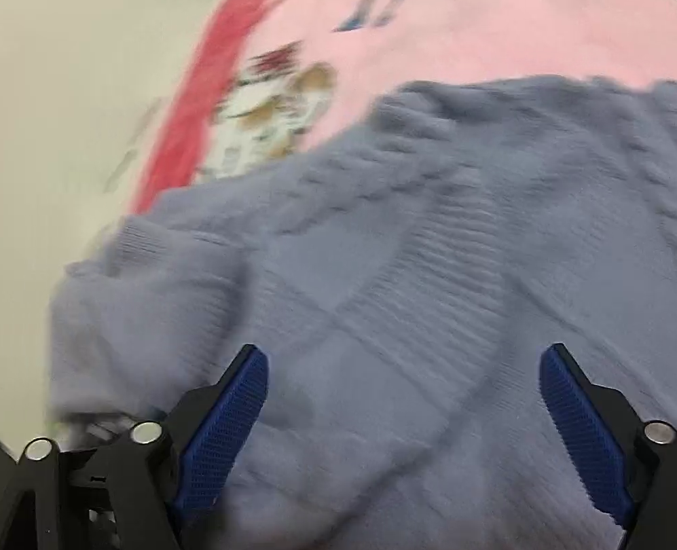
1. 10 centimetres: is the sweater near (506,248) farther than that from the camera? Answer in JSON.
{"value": true}
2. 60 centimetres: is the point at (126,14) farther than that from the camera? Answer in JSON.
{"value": true}
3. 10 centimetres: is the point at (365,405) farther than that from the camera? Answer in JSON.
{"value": true}
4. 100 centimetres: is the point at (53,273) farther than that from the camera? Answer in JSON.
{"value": false}
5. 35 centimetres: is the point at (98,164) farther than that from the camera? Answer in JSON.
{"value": true}
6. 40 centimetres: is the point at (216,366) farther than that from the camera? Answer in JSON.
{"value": false}
